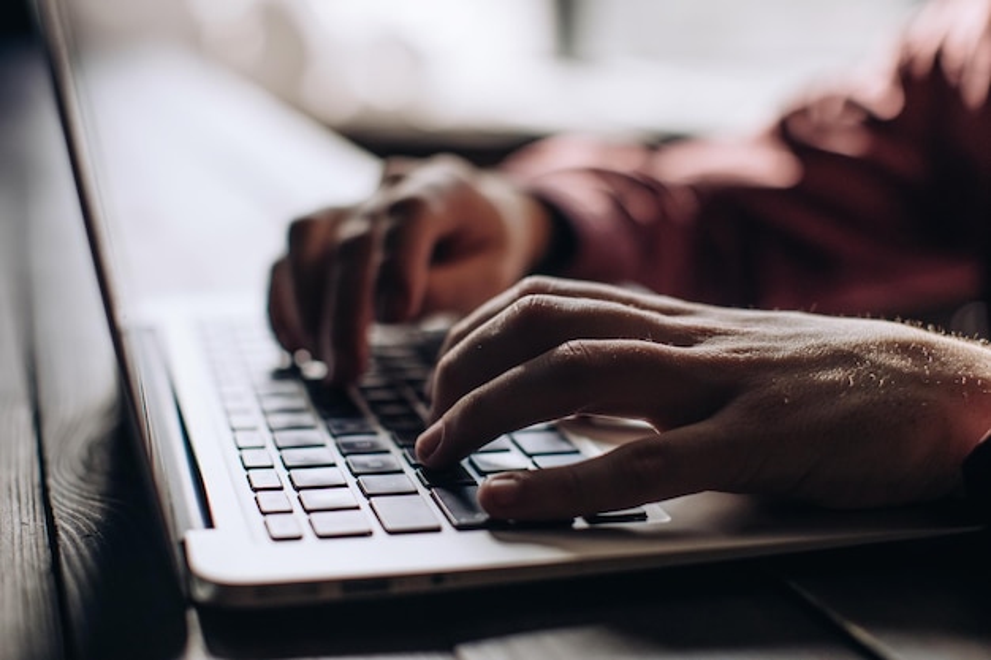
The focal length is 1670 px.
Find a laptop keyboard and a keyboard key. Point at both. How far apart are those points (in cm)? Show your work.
Laptop keyboard: at (356, 443), depth ≈ 42.9 cm
Keyboard key: at (543, 442), depth ≈ 43.3 cm
Offset in the image plane ≈ 4.8 cm
Depth offset = 43.3 - 42.9 = 0.4 cm
Straight-line distance = √(offset in the image plane² + depth offset²) = √(4.8² + 0.4²) = 4.8 cm
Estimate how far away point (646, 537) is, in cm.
37.0
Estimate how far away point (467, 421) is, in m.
0.399
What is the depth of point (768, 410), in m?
0.390
